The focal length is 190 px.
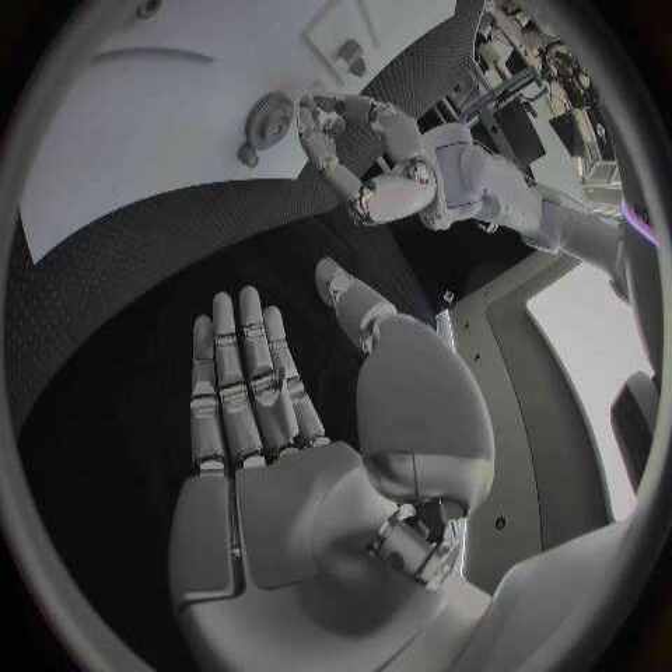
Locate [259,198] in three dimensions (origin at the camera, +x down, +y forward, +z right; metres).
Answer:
(-0.188, 0.278, -0.122)

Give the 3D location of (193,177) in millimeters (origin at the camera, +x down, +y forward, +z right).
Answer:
(-130, 137, -141)

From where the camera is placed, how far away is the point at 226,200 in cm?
21.4

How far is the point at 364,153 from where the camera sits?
44.3 cm

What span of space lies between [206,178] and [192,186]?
17 mm

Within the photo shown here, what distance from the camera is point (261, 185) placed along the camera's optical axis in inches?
9.92

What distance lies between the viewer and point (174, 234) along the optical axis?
17.2cm

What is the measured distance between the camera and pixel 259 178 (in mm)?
234

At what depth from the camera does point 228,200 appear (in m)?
0.219

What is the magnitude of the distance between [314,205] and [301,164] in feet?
0.798

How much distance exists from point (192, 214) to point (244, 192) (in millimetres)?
86

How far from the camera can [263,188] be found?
264 mm

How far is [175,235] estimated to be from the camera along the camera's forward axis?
176 mm

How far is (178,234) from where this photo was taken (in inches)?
7.04

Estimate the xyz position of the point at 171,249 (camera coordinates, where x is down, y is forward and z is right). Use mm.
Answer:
(-89, 185, -209)
